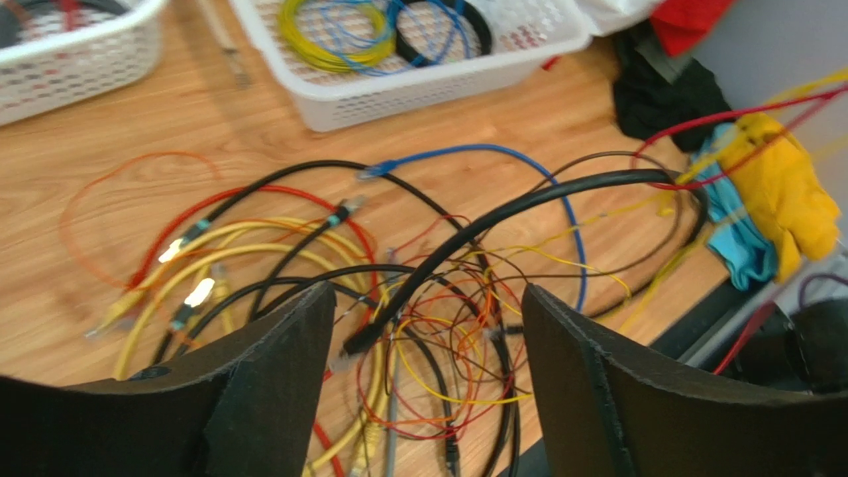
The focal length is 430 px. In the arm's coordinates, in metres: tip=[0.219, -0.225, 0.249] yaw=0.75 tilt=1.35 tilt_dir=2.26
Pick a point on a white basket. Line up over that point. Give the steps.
White basket: at (60, 68)
Spot straight below the gripper: (350, 389)
Offset right in the picture ≈ -0.249 m
Offset up in the picture ≈ 0.210 m
Picture right, in the arm's axes = (cos(yaw), sin(yaw)) = (cos(0.75), sin(0.75)) = (0.732, 0.682)
Picture up, in the arm's axes = (-sin(yaw), cos(yaw)) = (-0.682, 0.732)
Move = offset right × picture right + offset up × picture up = -0.249 × (0.732, 0.682) + 0.210 × (-0.682, 0.732) = (-0.325, -0.016) m
Goal = tip + move = (0.219, -0.225) + (-0.325, -0.016) = (-0.106, -0.241) m
Distance to move = √((-0.325)² + (-0.016)²) = 0.325 m
Lined up before moving (within 0.02 m)? 0.325 ≥ 0.02, so no
